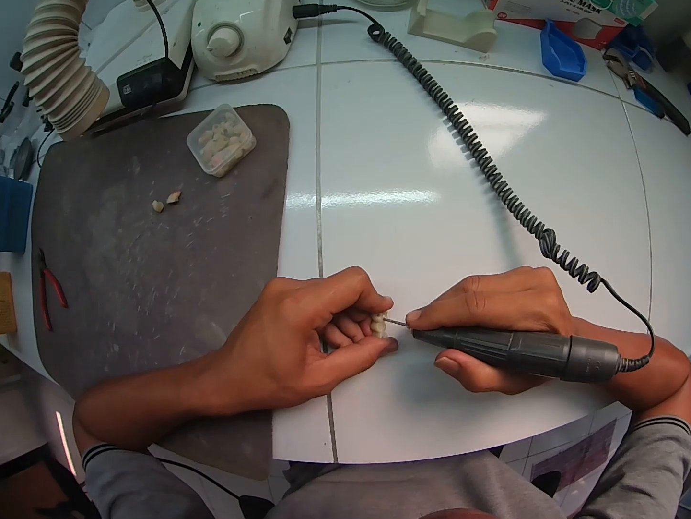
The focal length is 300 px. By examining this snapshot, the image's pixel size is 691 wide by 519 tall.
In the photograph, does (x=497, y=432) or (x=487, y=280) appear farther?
(x=497, y=432)

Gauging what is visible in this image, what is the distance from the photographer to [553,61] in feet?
0.696

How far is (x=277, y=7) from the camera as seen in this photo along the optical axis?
19.4 centimetres

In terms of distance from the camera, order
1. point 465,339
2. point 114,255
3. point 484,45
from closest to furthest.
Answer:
point 465,339 → point 484,45 → point 114,255

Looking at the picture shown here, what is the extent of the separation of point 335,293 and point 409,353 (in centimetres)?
9.8

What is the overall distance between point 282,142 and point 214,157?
0.213 ft

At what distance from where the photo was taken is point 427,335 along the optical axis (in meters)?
0.190

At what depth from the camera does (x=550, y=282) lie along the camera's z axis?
0.163 meters

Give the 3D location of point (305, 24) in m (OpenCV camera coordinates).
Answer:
(-0.049, -0.258, 0.247)

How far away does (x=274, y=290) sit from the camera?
19.0 centimetres

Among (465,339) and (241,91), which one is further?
(241,91)

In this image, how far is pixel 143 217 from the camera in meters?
0.256

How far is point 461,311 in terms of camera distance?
0.167 meters

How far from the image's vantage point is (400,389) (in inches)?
9.31

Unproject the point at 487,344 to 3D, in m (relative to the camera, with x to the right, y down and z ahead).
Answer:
(0.086, 0.053, 0.162)

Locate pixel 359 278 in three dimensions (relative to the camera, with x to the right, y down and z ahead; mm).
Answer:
(9, 13, 192)

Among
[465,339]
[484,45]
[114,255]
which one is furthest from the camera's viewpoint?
[114,255]

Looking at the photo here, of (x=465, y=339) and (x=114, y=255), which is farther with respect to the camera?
(x=114, y=255)

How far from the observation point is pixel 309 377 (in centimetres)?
18.3

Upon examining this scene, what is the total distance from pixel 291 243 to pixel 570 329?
22.9 centimetres

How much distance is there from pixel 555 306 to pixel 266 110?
0.284m

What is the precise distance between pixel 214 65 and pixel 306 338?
0.261 meters

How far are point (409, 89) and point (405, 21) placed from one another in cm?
10.0
